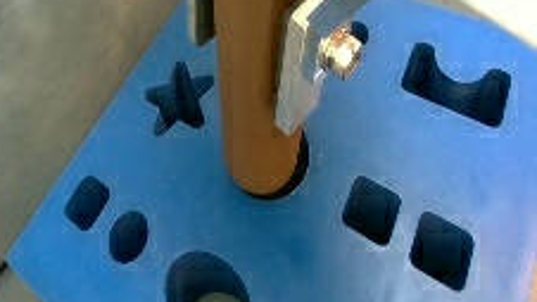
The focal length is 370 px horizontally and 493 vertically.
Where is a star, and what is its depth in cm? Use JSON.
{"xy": [177, 101], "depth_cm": 25.3}
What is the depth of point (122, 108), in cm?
23.9
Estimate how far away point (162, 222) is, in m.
0.20
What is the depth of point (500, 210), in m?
0.17
